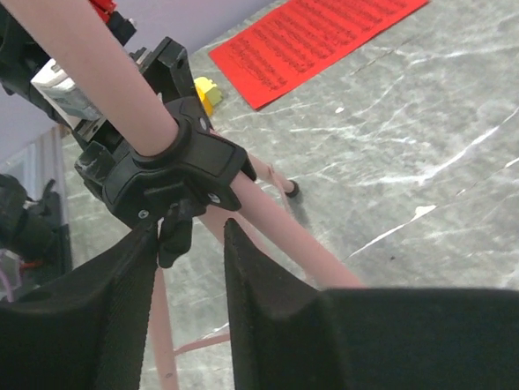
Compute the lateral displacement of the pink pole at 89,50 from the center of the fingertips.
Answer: 3.2 cm to the left
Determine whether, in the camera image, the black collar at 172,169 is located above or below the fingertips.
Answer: Above
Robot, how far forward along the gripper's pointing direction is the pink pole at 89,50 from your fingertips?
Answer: About 2.9 cm
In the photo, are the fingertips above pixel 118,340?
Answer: Yes
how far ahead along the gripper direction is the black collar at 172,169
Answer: About 1.1 cm
